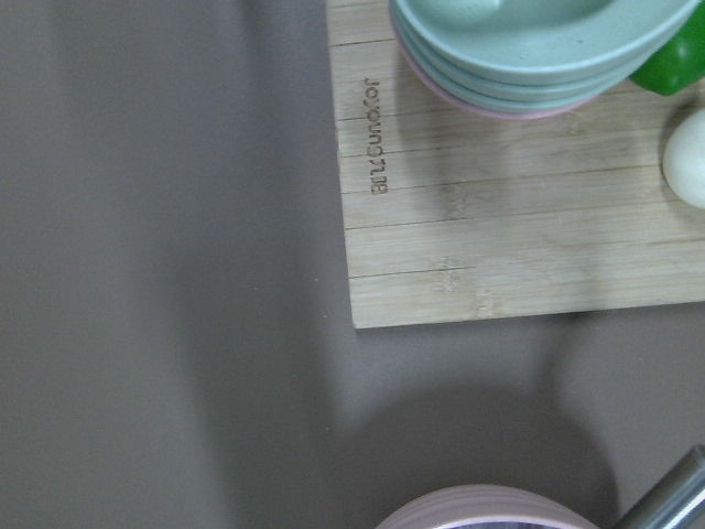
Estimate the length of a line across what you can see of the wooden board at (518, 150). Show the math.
Physical size: about 19.6 cm
Edge pixels: (340, 164), (664, 140)
Size in pixels = sqrt((664 - 340)^2 + (164 - 140)^2) = 325 px
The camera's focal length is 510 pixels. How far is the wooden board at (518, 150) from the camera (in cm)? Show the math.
Depth = focal length * physical size / size in pixels = 510 * 19.6 / 325 = 30.8 cm
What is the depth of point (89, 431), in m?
0.358
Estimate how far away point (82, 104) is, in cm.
33.9
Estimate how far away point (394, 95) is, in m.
0.311
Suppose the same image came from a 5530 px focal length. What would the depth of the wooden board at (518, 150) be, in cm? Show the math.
Depth = focal length * physical size / size in pixels = 5530 * 19.6 / 325 = 333.5 cm
